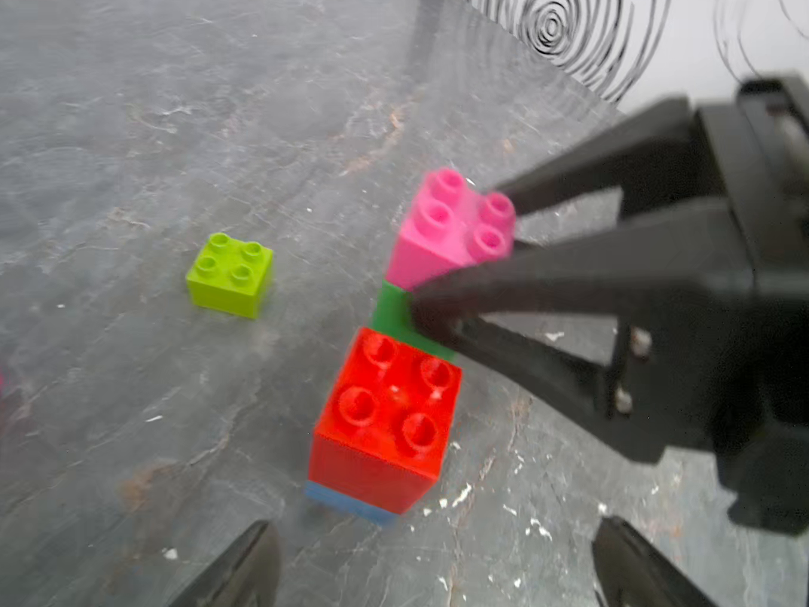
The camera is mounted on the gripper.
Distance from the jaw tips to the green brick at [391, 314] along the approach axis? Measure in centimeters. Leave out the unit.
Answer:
5.4
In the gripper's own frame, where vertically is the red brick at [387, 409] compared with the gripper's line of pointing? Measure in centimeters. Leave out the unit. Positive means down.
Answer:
-2.4
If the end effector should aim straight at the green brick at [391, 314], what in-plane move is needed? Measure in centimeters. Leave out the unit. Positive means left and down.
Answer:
1.4, -3.2
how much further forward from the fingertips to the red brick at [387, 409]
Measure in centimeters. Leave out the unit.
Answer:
1.9
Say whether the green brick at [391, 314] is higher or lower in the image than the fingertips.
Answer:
higher
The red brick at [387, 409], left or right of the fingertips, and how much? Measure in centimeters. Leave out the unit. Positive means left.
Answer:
1.2
